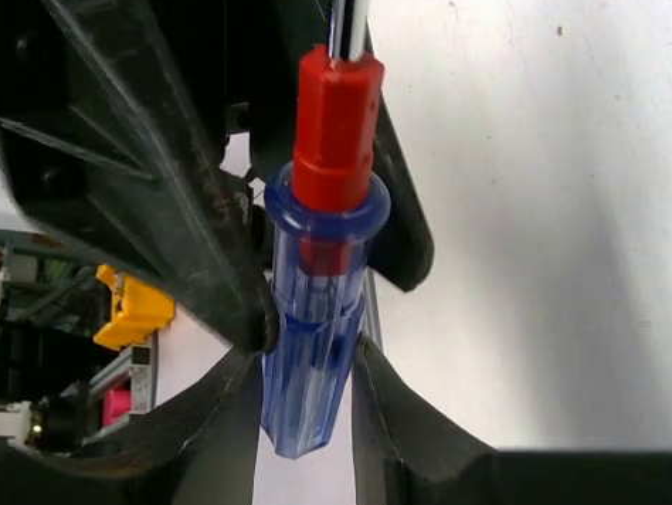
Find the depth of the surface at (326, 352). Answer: roughly 12.3 centimeters
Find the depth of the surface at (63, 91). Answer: roughly 12.7 centimeters
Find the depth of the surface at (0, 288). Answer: roughly 242.4 centimeters
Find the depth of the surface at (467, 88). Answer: roughly 42.8 centimeters
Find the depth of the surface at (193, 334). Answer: roughly 77.0 centimeters
